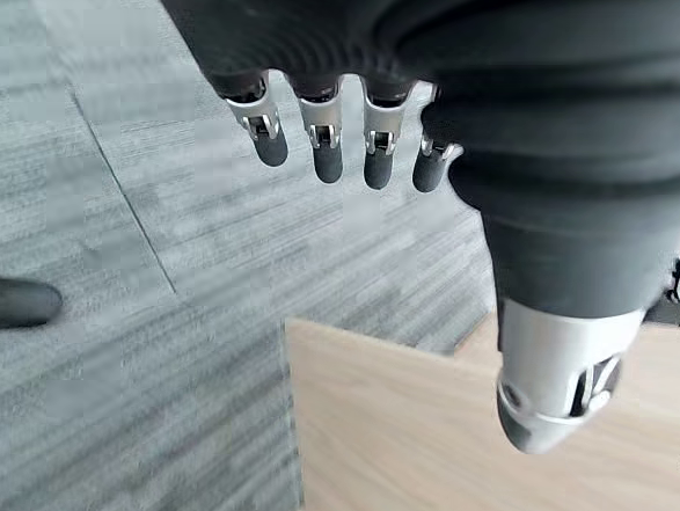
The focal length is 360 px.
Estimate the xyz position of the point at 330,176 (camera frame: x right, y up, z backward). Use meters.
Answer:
(-0.005, 0.042, -0.195)

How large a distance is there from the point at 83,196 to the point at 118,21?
26.1 centimetres

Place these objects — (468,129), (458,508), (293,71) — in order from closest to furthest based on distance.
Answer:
1. (468,129)
2. (293,71)
3. (458,508)

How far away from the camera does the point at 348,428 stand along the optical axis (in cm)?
51.1

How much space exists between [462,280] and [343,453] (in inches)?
28.54

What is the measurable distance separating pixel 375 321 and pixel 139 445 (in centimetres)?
52.1

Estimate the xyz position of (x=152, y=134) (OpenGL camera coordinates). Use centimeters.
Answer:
(-28.5, 18.3, -57.4)

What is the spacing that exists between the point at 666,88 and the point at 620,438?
305 millimetres

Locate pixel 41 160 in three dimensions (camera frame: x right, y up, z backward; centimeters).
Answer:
(-38.9, 12.3, -49.3)

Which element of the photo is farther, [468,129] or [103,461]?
[103,461]

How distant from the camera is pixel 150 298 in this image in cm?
56.6

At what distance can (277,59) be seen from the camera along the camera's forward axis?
0.08m

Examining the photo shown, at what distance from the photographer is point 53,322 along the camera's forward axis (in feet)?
1.62

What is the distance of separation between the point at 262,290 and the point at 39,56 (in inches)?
17.60

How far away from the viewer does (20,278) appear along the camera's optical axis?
18.75 inches

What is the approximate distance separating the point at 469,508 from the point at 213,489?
1.514ft

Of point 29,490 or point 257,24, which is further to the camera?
point 29,490

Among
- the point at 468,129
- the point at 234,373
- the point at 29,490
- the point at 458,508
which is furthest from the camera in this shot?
the point at 234,373

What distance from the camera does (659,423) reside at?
0.23m

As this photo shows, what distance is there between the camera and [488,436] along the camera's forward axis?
33.5cm

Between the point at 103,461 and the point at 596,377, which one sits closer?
the point at 596,377

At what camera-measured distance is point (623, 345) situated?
0.228ft

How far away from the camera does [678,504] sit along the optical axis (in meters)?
0.23
